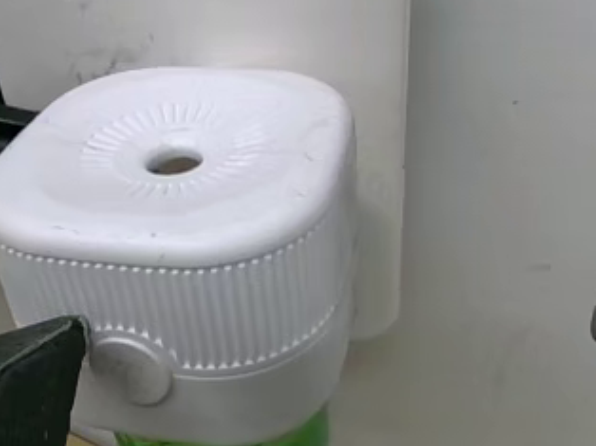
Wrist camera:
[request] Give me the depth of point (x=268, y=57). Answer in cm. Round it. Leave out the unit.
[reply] 17
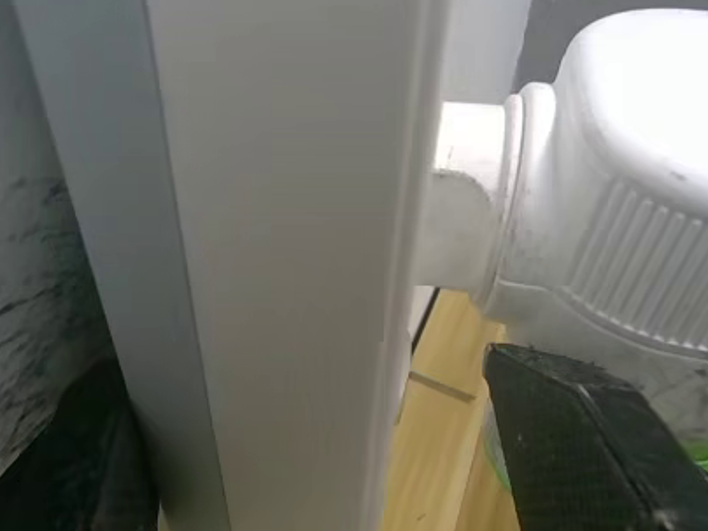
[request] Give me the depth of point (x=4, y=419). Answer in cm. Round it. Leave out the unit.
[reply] 8
